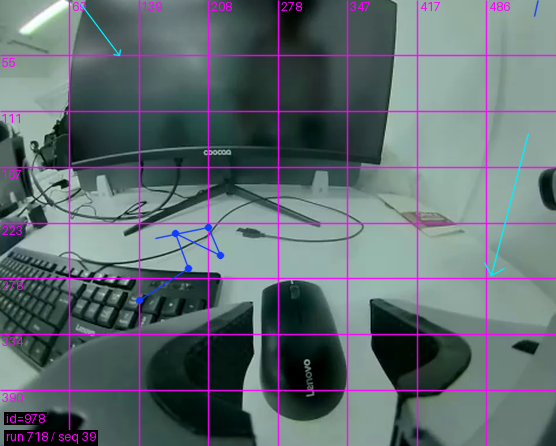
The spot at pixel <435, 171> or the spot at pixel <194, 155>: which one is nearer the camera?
the spot at pixel <194, 155>

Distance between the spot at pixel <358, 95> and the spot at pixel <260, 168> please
25.5 centimeters

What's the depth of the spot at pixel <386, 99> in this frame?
25.0 centimeters

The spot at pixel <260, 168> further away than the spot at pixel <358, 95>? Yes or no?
yes

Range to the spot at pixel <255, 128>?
26.0 centimeters

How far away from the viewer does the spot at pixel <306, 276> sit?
20.0 centimeters

